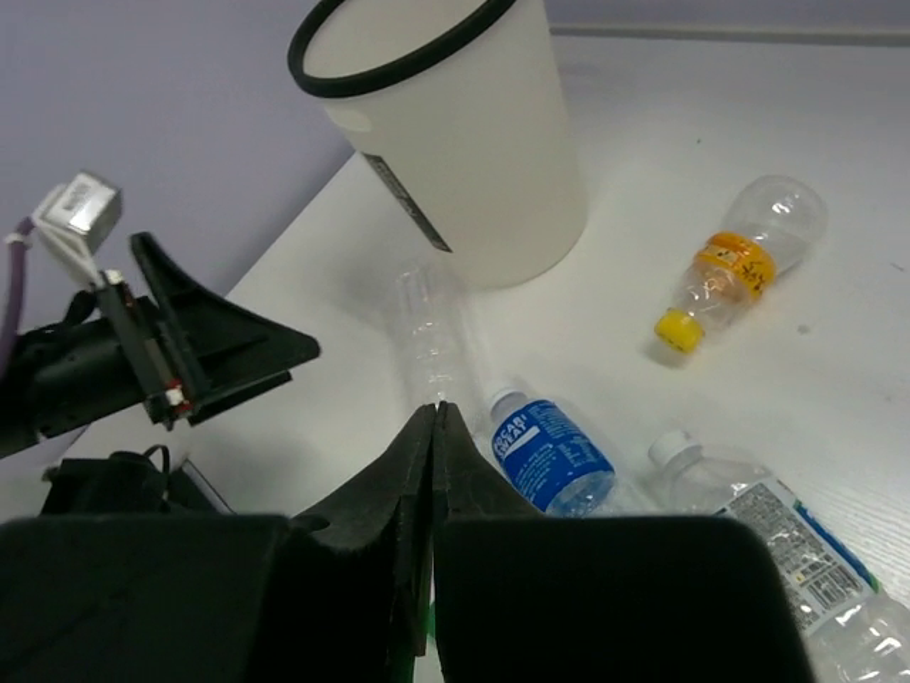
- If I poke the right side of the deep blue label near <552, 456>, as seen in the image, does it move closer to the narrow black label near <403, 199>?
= yes
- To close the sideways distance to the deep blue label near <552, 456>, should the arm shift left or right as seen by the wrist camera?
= right
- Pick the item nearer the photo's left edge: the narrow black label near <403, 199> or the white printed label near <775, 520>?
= the narrow black label
